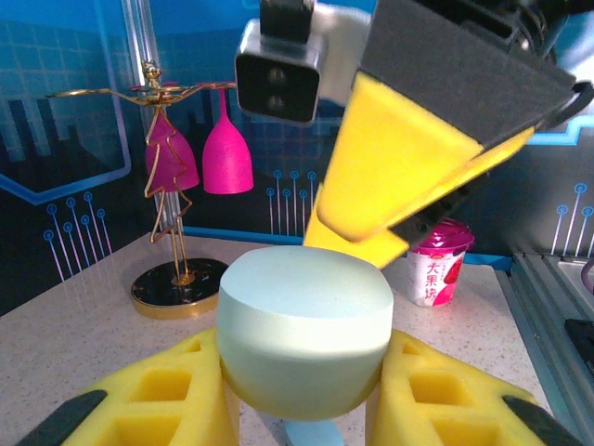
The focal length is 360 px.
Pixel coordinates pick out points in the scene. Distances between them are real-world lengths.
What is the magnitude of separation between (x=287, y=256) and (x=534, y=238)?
68.9cm

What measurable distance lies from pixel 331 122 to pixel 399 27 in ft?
1.991

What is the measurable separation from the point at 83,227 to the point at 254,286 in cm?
69.0

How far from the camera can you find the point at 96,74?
65.3cm

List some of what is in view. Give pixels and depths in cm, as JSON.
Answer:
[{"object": "pink yoghurt cup", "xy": [438, 265], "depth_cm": 47.5}]

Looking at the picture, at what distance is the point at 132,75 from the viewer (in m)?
0.733

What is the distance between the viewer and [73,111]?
616mm

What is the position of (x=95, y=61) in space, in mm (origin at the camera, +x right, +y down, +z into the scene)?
(-365, -290, 647)

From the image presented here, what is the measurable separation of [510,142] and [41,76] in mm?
685

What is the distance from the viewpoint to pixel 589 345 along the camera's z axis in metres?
0.414

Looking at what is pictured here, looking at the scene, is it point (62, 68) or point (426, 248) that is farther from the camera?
point (62, 68)

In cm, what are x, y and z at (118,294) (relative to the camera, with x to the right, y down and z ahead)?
(-28.4, 11.4, 57.1)

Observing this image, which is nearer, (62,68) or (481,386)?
(481,386)

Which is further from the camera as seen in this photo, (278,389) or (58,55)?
(58,55)

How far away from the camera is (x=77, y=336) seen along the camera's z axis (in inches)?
18.66

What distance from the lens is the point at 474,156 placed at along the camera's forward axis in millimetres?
80

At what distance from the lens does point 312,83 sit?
16.8cm

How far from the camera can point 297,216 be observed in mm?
770
